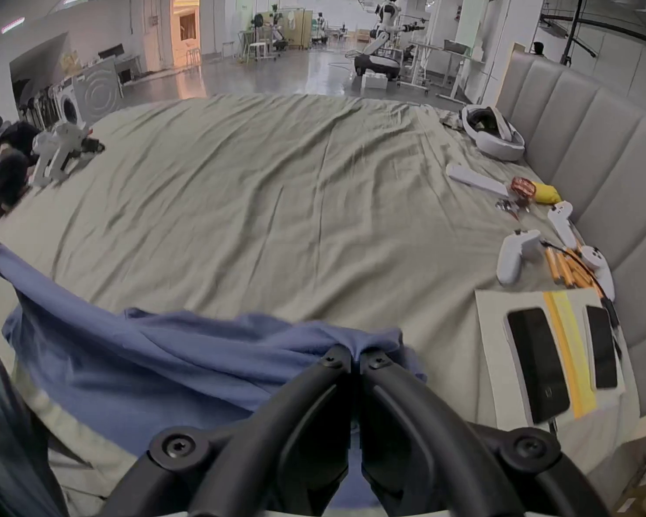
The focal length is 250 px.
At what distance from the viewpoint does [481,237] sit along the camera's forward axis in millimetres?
359

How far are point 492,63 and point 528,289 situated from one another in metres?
3.359

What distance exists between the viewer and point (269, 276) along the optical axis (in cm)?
31.2

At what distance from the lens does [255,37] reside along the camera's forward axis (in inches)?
164.64

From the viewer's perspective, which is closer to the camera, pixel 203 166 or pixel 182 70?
pixel 203 166

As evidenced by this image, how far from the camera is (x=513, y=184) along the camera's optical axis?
45.0 cm

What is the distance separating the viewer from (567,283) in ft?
0.942

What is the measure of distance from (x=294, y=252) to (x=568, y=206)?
58.7 cm

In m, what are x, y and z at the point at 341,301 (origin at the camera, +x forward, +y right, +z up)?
(0.291, 0.021, -0.051)

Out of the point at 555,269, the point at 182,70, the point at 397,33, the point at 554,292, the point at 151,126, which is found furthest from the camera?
the point at 182,70

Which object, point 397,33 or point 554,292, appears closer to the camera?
point 554,292

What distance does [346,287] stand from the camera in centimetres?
30.2

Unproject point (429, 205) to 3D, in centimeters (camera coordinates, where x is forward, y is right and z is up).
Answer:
(40.5, 18.7, 9.4)

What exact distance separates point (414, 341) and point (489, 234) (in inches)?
9.94

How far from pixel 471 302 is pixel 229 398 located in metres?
0.300

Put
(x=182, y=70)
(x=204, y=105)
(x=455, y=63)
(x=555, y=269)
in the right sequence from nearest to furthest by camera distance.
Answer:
(x=555, y=269) < (x=204, y=105) < (x=455, y=63) < (x=182, y=70)

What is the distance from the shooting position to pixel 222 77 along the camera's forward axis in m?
3.329

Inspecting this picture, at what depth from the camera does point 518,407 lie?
0.194 m

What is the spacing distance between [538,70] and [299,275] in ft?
2.966

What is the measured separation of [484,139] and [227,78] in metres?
4.261

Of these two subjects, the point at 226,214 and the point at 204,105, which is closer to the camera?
the point at 226,214

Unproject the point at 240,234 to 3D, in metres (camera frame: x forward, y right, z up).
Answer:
(0.353, -0.121, 0.033)

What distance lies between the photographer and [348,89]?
2.655 m
